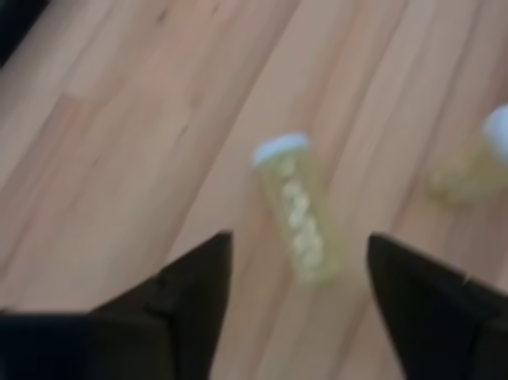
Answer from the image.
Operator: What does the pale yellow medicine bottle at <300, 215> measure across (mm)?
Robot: 23 millimeters
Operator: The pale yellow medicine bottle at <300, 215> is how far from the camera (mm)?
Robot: 159 millimeters
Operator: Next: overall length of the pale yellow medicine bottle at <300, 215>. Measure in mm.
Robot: 70 millimeters
